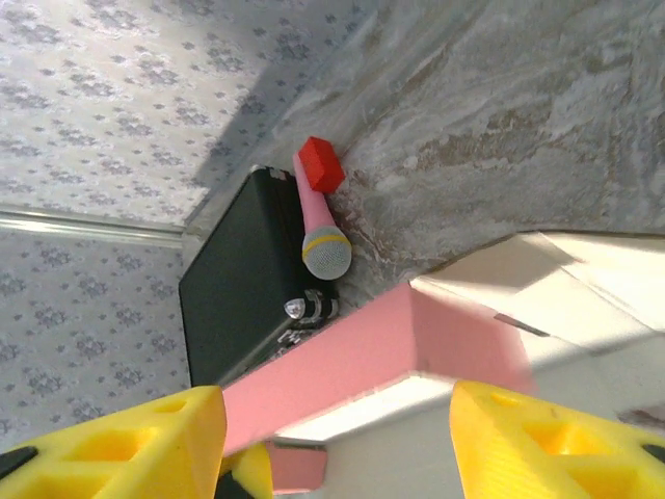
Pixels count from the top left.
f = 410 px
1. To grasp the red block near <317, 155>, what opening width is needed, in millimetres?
About 40 millimetres.
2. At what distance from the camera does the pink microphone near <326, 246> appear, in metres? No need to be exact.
About 0.41 metres.
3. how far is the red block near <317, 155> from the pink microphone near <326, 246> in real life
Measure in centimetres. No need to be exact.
About 11 centimetres.
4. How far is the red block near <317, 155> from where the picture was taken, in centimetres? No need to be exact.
About 45 centimetres.
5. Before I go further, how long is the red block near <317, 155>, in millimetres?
About 68 millimetres.
